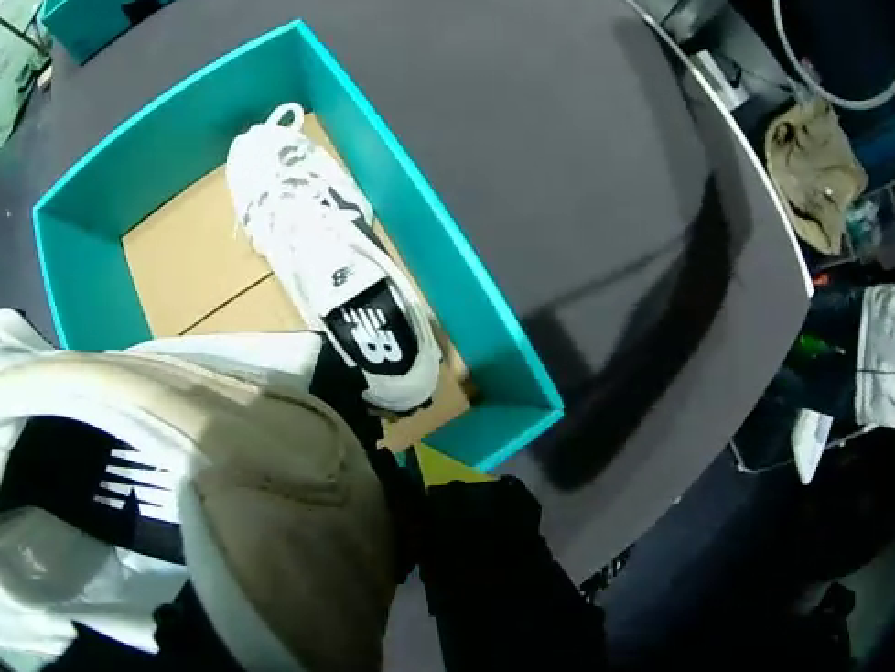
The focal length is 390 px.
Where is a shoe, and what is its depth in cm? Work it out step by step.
Position in the image: (302, 213)
Edge pixels: (291, 297), (377, 238)
Span in pixels = √((377 - 291)² + (297 - 238)²) = 104 px
Real span ≈ 7.6 cm
Distance from the camera = focal length · real span / span in pixels = 390 · 7.6 / 104 = 28.5 cm
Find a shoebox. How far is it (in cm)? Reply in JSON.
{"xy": [147, 259], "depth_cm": 36.3}
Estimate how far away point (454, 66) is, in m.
0.41
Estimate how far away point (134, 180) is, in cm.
30.9
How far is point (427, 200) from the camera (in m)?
0.24
